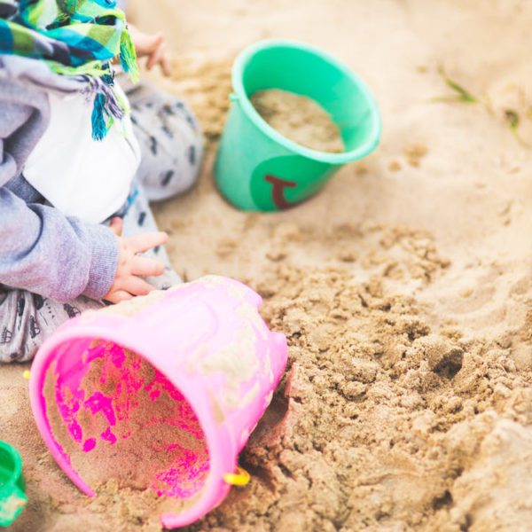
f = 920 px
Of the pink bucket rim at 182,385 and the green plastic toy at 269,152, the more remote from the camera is the green plastic toy.
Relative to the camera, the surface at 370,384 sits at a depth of 871 millimetres.
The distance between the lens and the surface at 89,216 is 906 millimetres.
